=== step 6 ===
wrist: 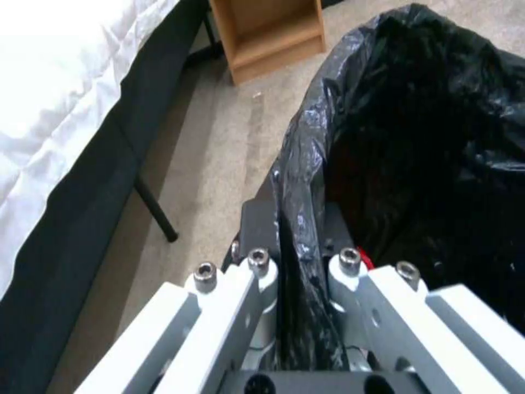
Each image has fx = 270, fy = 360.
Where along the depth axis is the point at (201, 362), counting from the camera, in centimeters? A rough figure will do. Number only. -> 6
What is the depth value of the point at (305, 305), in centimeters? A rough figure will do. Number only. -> 9
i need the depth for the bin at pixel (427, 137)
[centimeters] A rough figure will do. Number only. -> 18
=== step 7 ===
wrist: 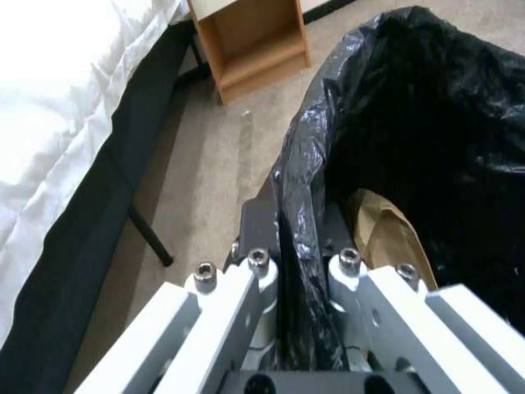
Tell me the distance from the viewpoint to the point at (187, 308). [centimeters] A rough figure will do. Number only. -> 8
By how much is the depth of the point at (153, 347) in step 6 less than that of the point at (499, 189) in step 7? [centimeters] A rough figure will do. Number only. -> 12
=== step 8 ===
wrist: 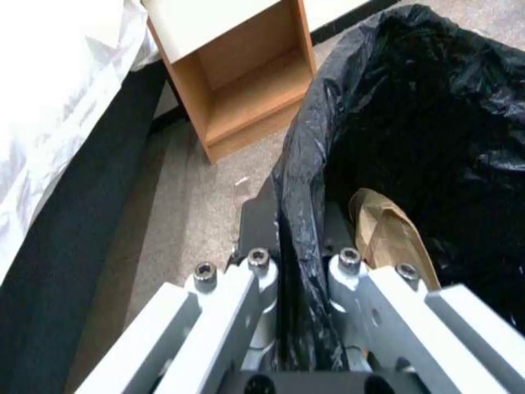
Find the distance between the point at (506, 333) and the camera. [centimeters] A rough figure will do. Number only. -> 6
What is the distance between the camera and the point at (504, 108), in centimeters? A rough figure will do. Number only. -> 16
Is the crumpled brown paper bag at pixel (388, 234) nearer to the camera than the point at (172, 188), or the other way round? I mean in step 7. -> crumpled brown paper bag at pixel (388, 234)
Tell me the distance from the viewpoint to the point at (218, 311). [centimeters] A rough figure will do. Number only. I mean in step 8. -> 7
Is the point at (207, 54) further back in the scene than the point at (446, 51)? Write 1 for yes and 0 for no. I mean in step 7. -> 1
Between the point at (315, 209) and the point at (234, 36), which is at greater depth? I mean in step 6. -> point at (234, 36)
